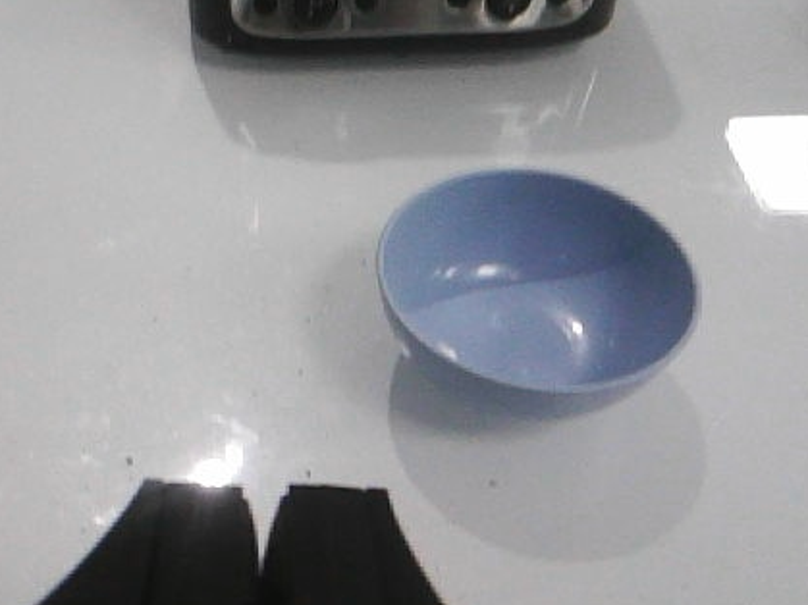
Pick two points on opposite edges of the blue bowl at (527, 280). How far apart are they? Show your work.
Actual span ≈ 13.3 cm
Opposite edges: (379, 255), (697, 308)
Apparent span = √((697 − 379)² + (308 − 255)²) = 322 px
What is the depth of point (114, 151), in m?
0.552
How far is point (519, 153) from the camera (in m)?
0.544
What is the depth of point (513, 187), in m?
0.455
